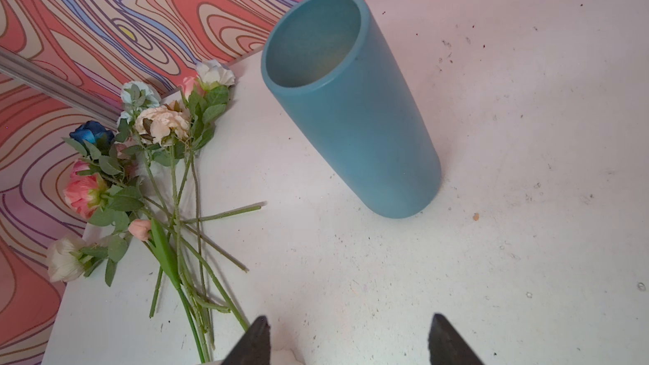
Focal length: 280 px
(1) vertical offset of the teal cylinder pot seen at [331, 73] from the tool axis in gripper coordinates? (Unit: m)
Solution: up 0.066 m
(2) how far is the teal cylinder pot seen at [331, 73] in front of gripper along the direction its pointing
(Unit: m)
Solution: 0.089 m
